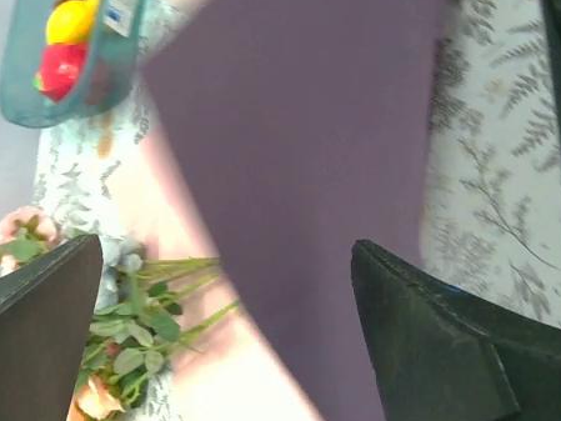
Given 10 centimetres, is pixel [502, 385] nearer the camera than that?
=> yes
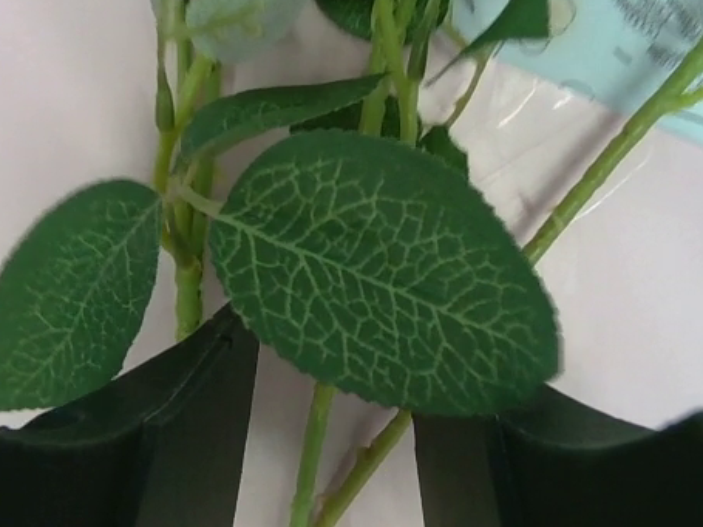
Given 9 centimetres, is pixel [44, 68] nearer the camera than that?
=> no
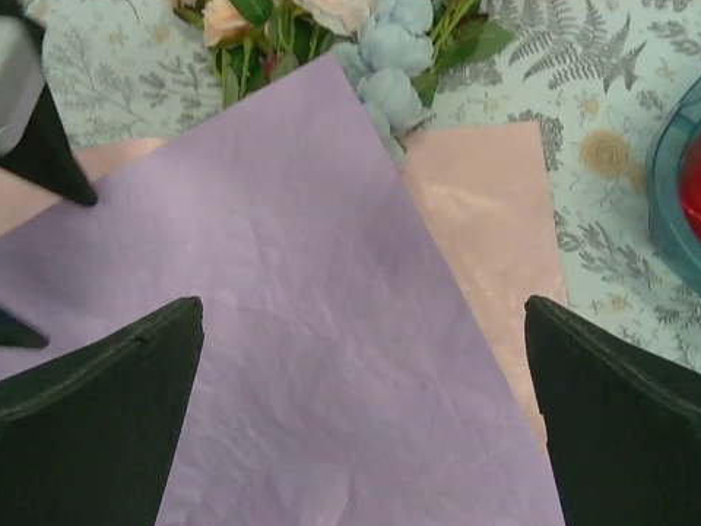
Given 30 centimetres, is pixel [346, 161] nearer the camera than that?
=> no
